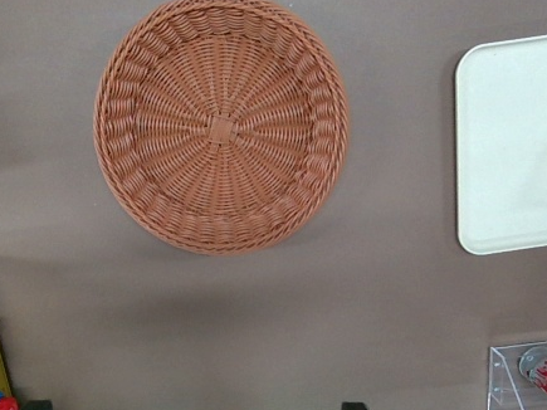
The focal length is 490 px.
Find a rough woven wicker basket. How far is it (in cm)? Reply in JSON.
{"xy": [221, 117], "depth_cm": 59.4}
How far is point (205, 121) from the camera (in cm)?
59.5
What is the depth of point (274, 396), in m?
0.720
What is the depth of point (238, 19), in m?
0.539
